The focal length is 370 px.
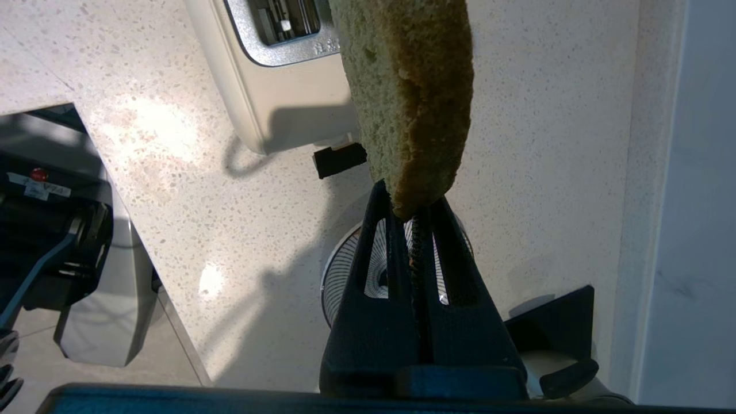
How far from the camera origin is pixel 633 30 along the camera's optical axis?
43.9 cm

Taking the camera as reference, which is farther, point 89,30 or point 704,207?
point 704,207

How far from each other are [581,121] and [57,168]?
0.975m

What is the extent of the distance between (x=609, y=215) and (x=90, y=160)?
38.80 inches

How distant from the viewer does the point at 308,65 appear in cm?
18.4

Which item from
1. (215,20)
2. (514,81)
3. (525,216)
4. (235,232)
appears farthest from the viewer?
(525,216)

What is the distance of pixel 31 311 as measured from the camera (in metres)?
1.021

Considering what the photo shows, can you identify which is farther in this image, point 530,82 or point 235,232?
point 530,82

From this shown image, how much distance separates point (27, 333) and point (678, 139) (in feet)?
4.959

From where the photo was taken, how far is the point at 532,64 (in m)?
0.415

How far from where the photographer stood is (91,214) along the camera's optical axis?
0.849 meters

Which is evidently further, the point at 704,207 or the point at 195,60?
the point at 704,207

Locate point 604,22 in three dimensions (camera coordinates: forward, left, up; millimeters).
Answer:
(423, -264, 211)

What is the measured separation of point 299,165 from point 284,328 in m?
0.183

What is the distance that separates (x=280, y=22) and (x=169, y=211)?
0.230m

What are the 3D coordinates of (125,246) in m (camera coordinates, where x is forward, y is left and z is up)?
(0.888, 0.584, -0.091)

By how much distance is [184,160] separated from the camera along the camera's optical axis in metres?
0.327

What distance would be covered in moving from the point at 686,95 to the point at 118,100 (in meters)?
0.584

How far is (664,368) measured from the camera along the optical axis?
0.586 metres

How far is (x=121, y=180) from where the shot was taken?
31.8cm

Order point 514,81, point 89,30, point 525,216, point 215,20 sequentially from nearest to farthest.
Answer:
point 215,20 < point 89,30 < point 514,81 < point 525,216

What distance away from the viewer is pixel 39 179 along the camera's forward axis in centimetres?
77.9

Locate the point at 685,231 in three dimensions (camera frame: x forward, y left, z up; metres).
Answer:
(0.488, -0.410, -0.030)
